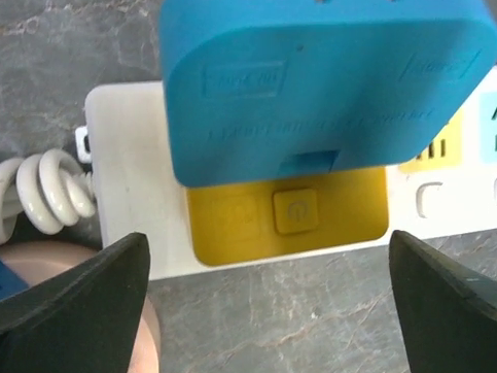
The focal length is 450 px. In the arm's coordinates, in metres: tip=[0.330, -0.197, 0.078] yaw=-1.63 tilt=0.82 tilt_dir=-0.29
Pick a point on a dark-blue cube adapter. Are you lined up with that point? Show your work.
Dark-blue cube adapter: at (331, 52)
Going straight down, the gripper lands at: (267, 243)
Error right in the picture ≈ -0.006 m, after correcting for the viewing angle (in raw pixels, the point is right of the landing spot)
Error up in the picture ≈ 0.048 m
Picture right, in the arm's axes = (cos(yaw), sin(yaw)) = (cos(-1.63), sin(-1.63)) = (-0.059, -0.998)
Picture up, in the arm's axes = (-sin(yaw), cos(yaw)) = (0.998, -0.059)
Move = error right · picture right + error up · picture up = -0.006 · (-0.059, -0.998) + 0.048 · (0.998, -0.059) = (0.048, 0.003) m
Target = tip + move = (0.330, -0.197) + (0.048, 0.003) = (0.378, -0.194) m
Distance to move = √(0.048² + 0.003²) = 0.048 m
Lined up (within 0.02 m)? 0.048 ≥ 0.02, so no
